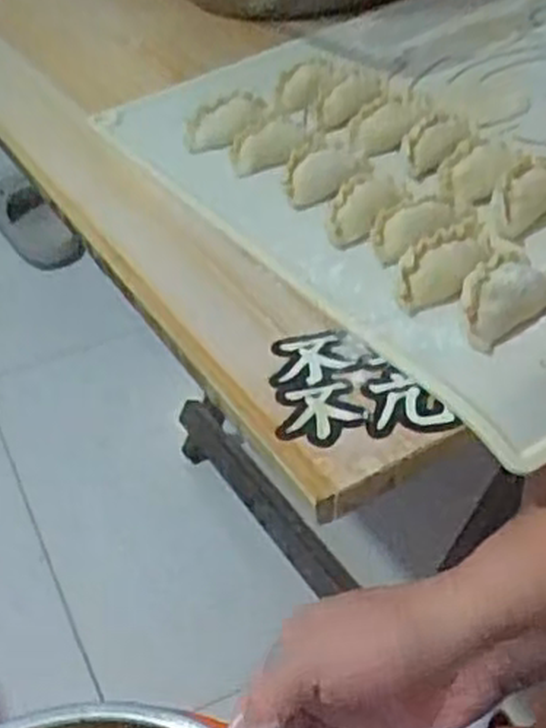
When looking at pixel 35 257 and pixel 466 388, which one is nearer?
pixel 466 388

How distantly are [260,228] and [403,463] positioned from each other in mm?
182

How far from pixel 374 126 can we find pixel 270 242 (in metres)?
0.105

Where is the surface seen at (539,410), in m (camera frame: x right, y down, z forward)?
(0.109, 0.019, 0.366)

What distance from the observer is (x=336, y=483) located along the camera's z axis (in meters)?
0.342

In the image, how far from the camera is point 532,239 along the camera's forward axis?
1.468 feet

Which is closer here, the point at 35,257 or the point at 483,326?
the point at 483,326

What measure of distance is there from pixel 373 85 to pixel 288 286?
0.642ft

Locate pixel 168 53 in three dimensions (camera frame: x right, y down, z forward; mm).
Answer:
(-86, -254, 747)

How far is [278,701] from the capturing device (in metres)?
0.343

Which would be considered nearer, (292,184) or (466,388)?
(466,388)

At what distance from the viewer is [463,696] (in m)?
0.339

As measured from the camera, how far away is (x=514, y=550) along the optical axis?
34.6cm

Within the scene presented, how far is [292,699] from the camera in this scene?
1.122 ft

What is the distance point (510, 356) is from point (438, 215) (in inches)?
3.96

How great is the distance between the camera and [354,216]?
0.458 metres

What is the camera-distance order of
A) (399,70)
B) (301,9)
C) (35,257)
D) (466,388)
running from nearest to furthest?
1. (466,388)
2. (399,70)
3. (301,9)
4. (35,257)

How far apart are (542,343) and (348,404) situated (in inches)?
3.53

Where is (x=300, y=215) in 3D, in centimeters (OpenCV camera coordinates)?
(1.4, -7.9, 48.2)

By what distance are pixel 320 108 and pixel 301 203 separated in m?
0.085

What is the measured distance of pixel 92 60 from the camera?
753 mm

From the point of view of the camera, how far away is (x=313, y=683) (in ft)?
1.116

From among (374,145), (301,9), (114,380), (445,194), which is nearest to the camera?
(445,194)
